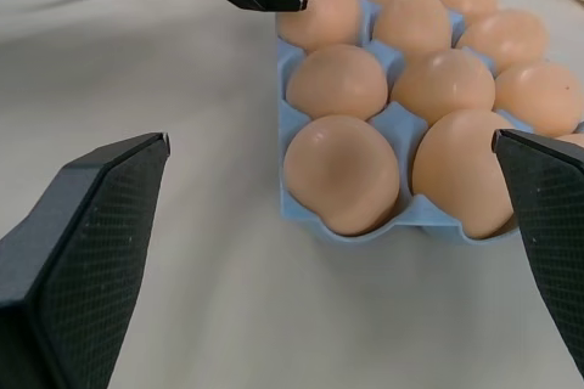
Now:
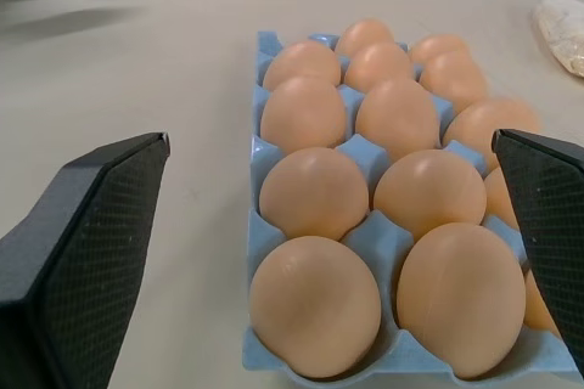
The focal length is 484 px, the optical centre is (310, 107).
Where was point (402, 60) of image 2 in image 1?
out of view
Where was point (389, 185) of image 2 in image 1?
[406, 81]
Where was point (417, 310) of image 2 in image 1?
[432, 180]
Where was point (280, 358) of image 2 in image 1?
[312, 214]
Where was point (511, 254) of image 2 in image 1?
hidden
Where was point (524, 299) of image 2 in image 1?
hidden
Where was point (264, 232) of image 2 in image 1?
[293, 118]
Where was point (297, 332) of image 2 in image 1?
[327, 191]
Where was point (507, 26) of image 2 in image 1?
out of view
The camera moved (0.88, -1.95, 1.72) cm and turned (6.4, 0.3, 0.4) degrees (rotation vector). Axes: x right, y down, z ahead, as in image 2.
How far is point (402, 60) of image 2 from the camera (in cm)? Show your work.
Same point in image 1: out of view, so can't triangulate
Depth by eye ≈ 27.9 cm
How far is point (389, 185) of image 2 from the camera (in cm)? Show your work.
Same point in image 1: (406, 81)
Lens distortion: small
With the camera's turn undone = (406, 81) rotated by (-6.4, -0.3, -0.4) degrees = (403, 134)
Shift in y = 134 − 185 = -51 px
Pixels from centre = 134 − 107 = 27 px
Depth = (focal length × move down − pixels from centre × move ahead) / shift = (484 × (-1.95) − 27 × 1.72) / (-51) = (-943.8 − 46.44) / (-51) = -990.24 / (-51) = 19.4 cm
